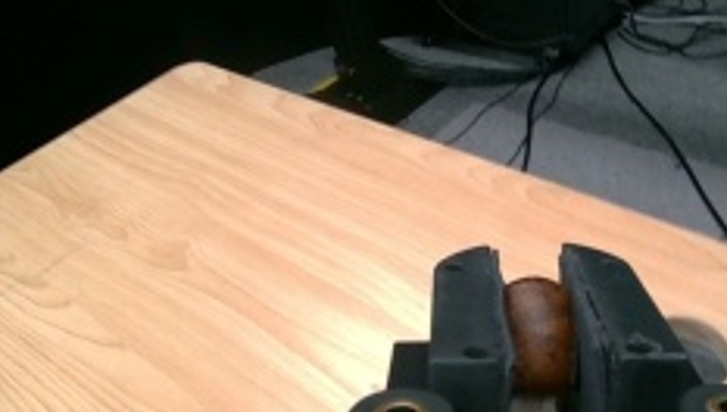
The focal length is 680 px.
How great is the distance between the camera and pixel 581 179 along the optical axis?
140.6cm

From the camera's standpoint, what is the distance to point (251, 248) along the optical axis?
0.462 metres

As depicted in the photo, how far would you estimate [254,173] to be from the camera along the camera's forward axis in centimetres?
52.6

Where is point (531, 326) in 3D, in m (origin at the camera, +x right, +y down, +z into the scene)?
(0.023, 0.017, 0.091)

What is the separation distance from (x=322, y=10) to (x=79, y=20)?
0.539 metres

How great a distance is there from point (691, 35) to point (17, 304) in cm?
173.6

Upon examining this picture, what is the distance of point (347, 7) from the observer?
163.9 centimetres

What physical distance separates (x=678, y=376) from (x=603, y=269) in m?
0.025

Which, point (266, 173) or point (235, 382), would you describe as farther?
point (266, 173)

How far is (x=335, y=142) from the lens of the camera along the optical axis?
0.532 metres

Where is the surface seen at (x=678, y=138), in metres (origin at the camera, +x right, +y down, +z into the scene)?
(0.698, -0.152, 1.432)

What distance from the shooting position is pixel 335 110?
22.30 inches

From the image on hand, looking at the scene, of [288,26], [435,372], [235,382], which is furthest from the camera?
[288,26]

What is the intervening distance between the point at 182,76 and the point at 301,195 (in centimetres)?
25.1

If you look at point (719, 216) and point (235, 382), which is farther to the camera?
point (719, 216)

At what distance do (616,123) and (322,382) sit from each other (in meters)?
1.342

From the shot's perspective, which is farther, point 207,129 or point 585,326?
point 207,129

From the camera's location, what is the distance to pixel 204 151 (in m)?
0.567

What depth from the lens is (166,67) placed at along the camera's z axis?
5.104 ft

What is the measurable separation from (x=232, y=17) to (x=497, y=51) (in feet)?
2.144

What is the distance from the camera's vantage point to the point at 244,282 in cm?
43.6

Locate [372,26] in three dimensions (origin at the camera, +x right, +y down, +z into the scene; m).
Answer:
(0.030, -0.437, 1.715)

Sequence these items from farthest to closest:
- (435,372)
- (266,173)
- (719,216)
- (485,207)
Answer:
(719,216) → (266,173) → (485,207) → (435,372)
